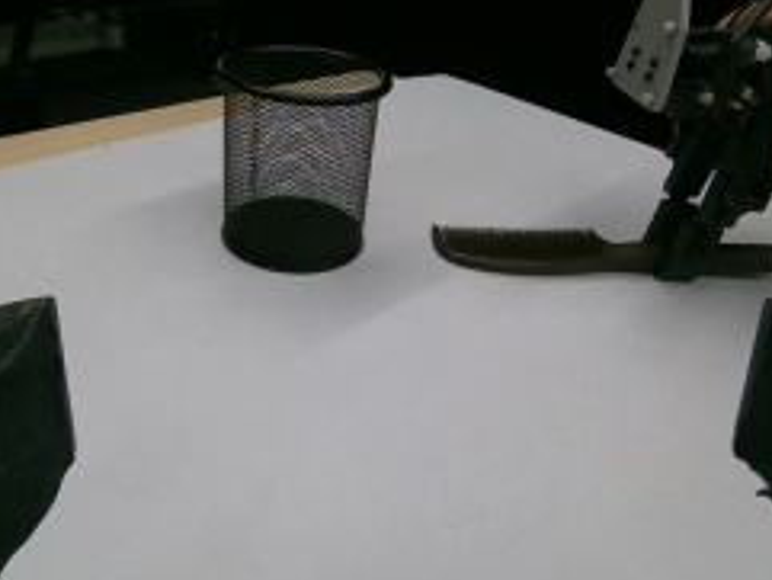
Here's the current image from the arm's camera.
**The length of the cup @ (x=302, y=158) is what?**
about 12.8 cm

**What's the cup @ (x=302, y=158)'s width?**
about 7.4 cm

**which one is more distant the comb @ (x=520, y=245) or the cup @ (x=302, y=158)**
the comb

**What's the 3D distance the comb @ (x=520, y=245) to the cup @ (x=302, y=158)?**
about 14.4 cm

